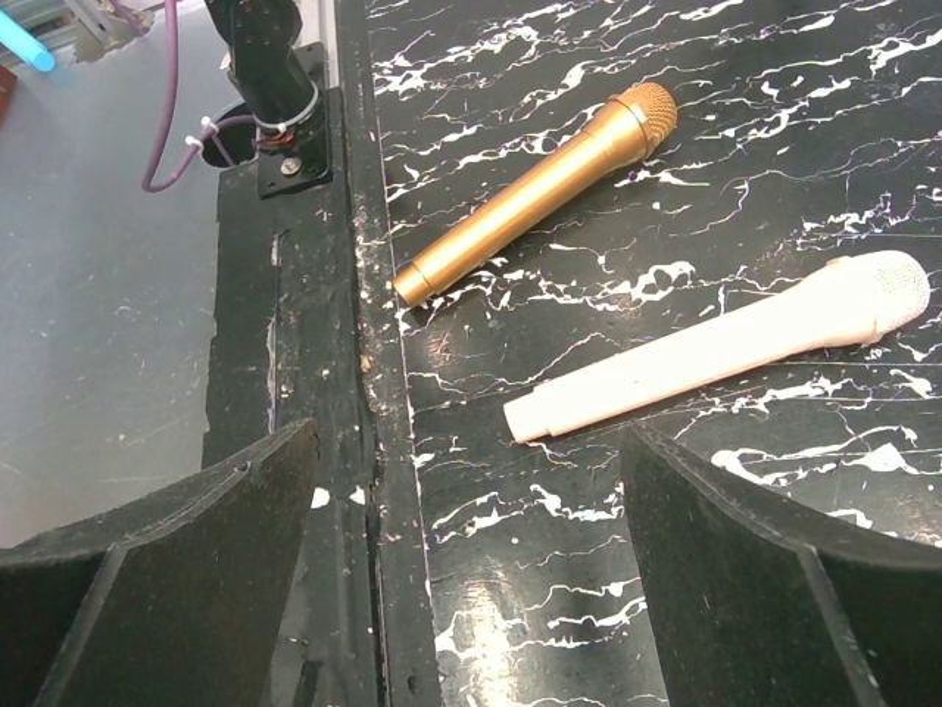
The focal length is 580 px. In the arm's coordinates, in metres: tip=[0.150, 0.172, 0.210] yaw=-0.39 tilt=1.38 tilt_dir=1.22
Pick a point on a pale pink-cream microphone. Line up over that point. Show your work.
Pale pink-cream microphone: pixel (858, 298)
Going straight down, the gripper lands at: (551, 565)
Offset right in the image ~ 0.173 m
Offset up in the image ~ 0.118 m
Image right, in the arm's axes = (cos(yaw), sin(yaw)) = (cos(-0.39), sin(-0.39)) = (0.925, -0.380)
Image up, in the arm's axes = (-sin(yaw), cos(yaw)) = (0.380, 0.925)
Move = offset right * image right + offset up * image up = 0.173 * (0.925, -0.380) + 0.118 * (0.380, 0.925) = (0.205, 0.043) m
Goal = tip + move = (0.150, 0.172) + (0.205, 0.043) = (0.355, 0.215) m
Distance to move = sqrt(0.205**2 + 0.043**2) = 0.209 m
Lined up before the move (within 0.02 m)? 0.209 >= 0.02, so no
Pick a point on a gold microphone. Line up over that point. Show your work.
Gold microphone: pixel (633, 124)
Going straight down, the gripper lands at: (551, 565)
Offset right in the image ~ 0.081 m
Offset up in the image ~ 0.277 m
Image right, in the arm's axes = (cos(yaw), sin(yaw)) = (cos(-0.39), sin(-0.39)) = (0.925, -0.380)
Image up, in the arm's axes = (-sin(yaw), cos(yaw)) = (0.380, 0.925)
Move = offset right * image right + offset up * image up = 0.081 * (0.925, -0.380) + 0.277 * (0.380, 0.925) = (0.180, 0.225) m
Goal = tip + move = (0.150, 0.172) + (0.180, 0.225) = (0.330, 0.397) m
Distance to move = sqrt(0.180**2 + 0.225**2) = 0.288 m
Lined up before the move (within 0.02 m)? 0.288 >= 0.02, so no
